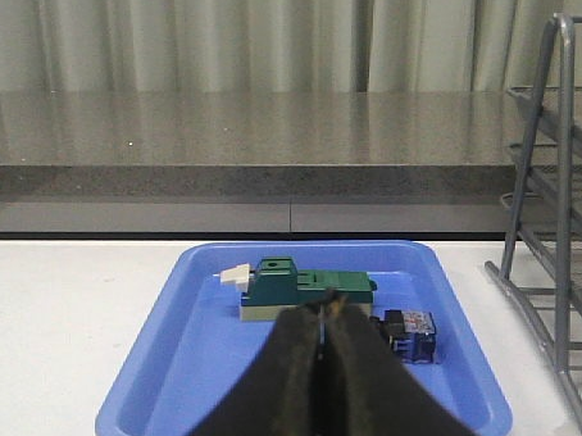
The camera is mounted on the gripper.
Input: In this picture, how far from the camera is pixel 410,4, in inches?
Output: About 48.4 inches from the camera.
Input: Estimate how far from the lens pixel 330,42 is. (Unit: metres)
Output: Approximately 1.260 metres.
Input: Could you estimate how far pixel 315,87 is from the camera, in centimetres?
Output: It's 131.2 centimetres away.
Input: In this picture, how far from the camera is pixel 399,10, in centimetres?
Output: Around 123.2 centimetres.
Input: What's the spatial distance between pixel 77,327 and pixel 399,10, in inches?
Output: ~36.3 inches
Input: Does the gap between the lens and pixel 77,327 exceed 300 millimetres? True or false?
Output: True
